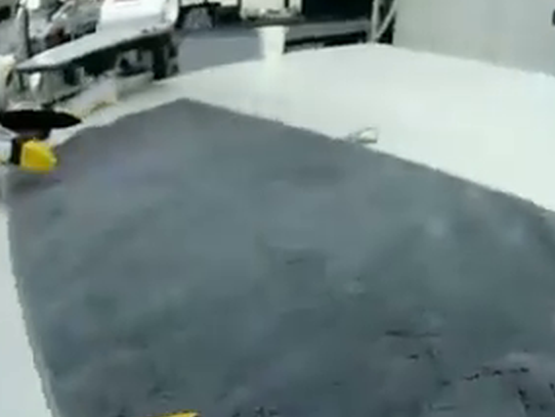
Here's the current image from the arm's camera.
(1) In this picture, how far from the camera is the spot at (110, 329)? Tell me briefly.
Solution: The estimated depth of the spot at (110, 329) from the camera is 215 millimetres.
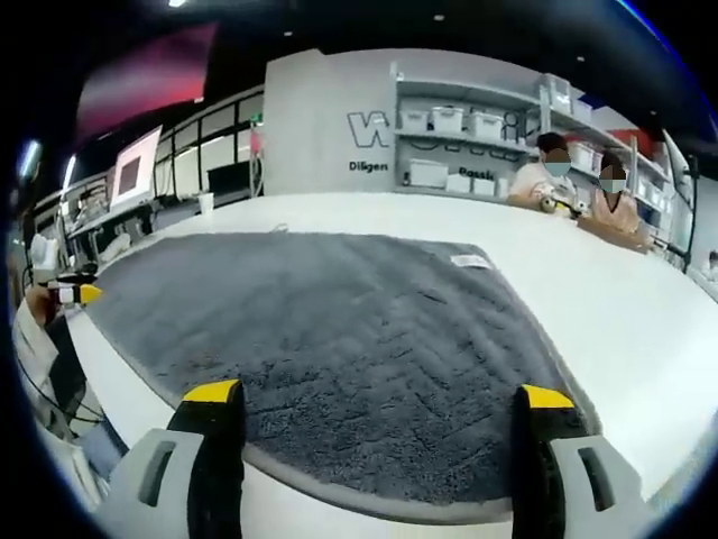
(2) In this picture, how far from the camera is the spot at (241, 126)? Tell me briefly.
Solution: The estimated depth of the spot at (241, 126) from the camera is 3008 millimetres.
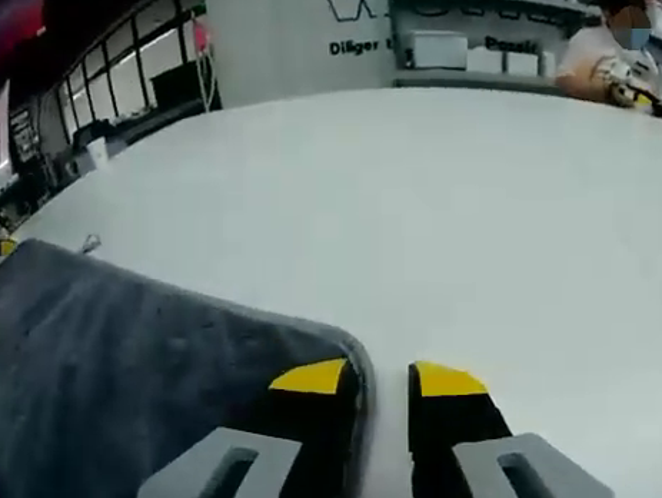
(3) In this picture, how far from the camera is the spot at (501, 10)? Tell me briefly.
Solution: The estimated depth of the spot at (501, 10) from the camera is 1522 millimetres.
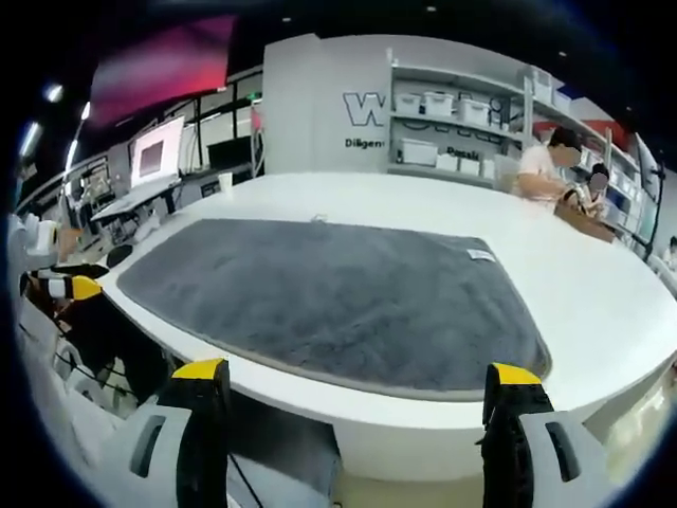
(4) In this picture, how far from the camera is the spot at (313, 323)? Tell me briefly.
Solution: The estimated depth of the spot at (313, 323) from the camera is 227 millimetres.
